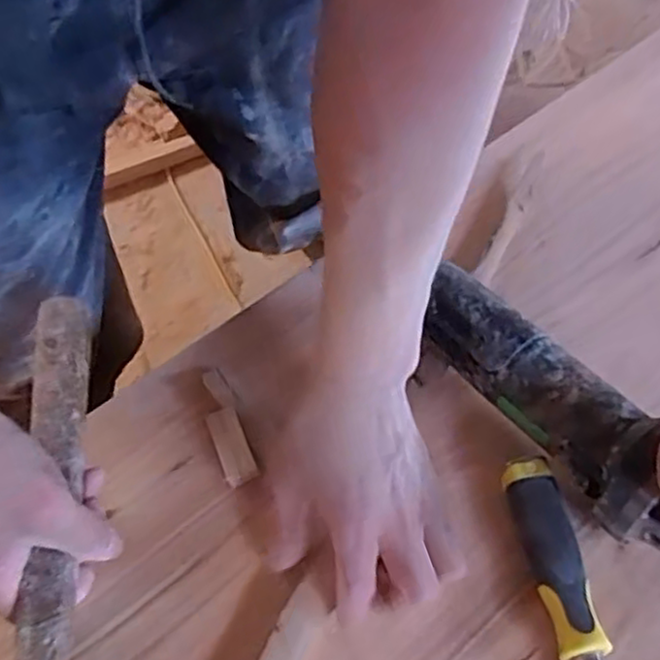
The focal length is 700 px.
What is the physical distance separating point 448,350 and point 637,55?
1.581 ft

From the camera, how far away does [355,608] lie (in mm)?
372

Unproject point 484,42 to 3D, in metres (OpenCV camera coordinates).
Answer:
(0.063, -0.113, 0.306)

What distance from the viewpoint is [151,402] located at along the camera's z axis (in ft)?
1.698

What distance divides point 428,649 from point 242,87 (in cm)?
42.6

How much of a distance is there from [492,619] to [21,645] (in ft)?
0.882

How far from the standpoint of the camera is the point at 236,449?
465mm

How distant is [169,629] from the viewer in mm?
408

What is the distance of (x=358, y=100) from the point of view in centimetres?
32.5

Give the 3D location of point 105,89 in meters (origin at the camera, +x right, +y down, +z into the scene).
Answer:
(-0.145, -0.150, 0.487)

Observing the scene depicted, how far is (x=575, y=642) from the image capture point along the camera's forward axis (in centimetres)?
35.9

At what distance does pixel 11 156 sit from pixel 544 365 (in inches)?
15.42

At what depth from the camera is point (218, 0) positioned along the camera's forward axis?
19.40 inches

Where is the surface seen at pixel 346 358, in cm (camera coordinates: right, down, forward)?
(0.9, 1.8, 37.2)

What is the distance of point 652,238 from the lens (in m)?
0.606

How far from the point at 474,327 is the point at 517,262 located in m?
0.166

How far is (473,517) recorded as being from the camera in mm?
443
